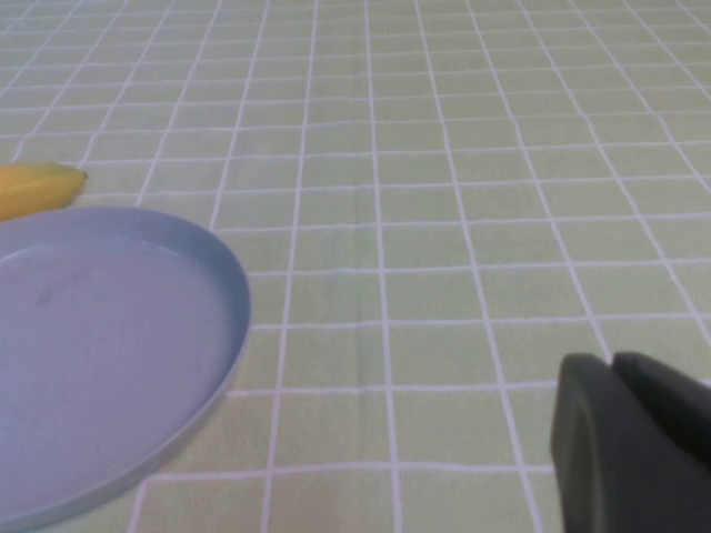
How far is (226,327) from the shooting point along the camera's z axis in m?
0.32

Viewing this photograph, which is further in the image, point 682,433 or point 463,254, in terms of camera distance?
point 463,254

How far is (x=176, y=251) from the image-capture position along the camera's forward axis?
1.191 feet

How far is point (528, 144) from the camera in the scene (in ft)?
1.46

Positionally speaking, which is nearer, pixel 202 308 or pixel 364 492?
pixel 364 492

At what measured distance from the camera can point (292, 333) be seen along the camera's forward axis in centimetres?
32.0

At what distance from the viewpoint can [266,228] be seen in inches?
15.15

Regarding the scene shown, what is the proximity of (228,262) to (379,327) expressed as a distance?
0.275ft

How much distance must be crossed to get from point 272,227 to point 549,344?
0.17 metres

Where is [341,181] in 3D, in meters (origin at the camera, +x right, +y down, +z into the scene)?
(-0.007, -0.062, 0.419)

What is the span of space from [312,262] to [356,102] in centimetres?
18.8

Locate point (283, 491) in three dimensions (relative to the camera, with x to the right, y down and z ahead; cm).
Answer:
(-2.6, 8.0, 25.6)

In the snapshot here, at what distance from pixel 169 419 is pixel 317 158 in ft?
0.71

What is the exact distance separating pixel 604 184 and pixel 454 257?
0.12m

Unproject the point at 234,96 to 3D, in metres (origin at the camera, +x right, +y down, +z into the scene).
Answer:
(-0.090, -0.141, 0.516)

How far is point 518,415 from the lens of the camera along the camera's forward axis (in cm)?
28.0

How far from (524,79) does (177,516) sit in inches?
16.19

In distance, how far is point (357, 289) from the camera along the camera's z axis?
34.3 centimetres

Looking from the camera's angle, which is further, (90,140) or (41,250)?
(90,140)

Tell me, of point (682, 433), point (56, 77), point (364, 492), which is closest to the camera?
point (682, 433)

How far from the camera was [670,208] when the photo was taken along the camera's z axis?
38.7 cm

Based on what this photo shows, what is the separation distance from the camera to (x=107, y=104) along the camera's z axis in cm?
51.1

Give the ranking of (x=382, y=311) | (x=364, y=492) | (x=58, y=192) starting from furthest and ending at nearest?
(x=58, y=192), (x=382, y=311), (x=364, y=492)
